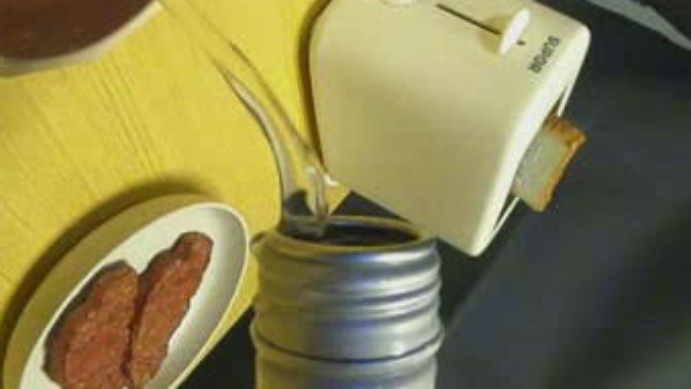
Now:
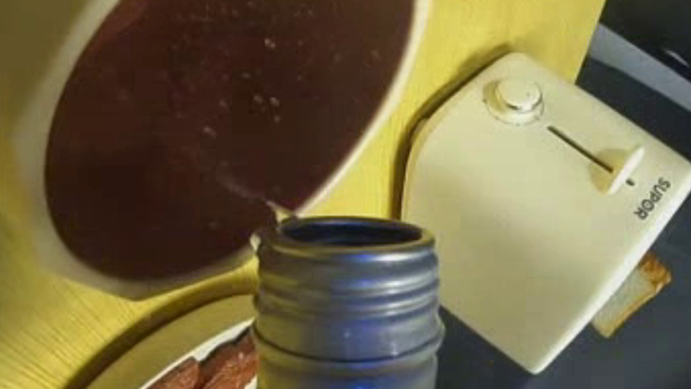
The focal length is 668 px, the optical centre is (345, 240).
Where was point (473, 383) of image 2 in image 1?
hidden
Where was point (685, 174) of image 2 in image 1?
[576, 31]
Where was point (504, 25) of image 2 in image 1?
out of view
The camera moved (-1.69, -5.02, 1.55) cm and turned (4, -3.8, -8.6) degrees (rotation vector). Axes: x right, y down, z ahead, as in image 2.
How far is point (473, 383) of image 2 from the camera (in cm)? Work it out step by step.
Match in image 1: hidden, so can't triangulate
Depth ≈ 66.8 cm
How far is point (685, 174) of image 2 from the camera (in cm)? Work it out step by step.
Match in image 1: (576, 31)
Lens distortion: too large to triangulate
Depth ≈ 35.8 cm
